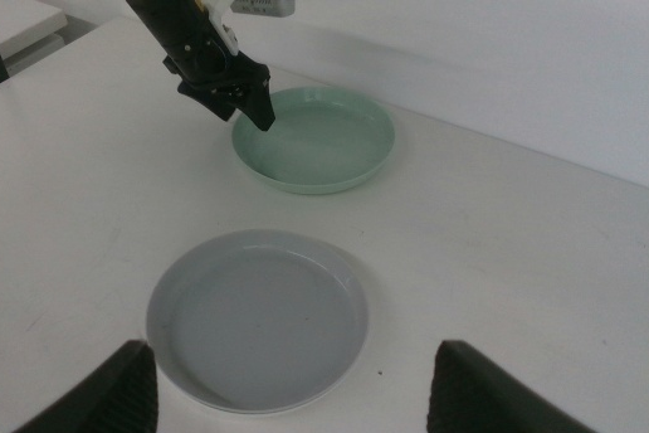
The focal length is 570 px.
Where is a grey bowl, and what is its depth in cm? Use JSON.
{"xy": [259, 320], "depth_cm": 48.8}
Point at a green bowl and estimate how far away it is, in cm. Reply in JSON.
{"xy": [322, 140], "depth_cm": 64.1}
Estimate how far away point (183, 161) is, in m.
0.64
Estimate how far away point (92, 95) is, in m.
0.74
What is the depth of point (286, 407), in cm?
42.0
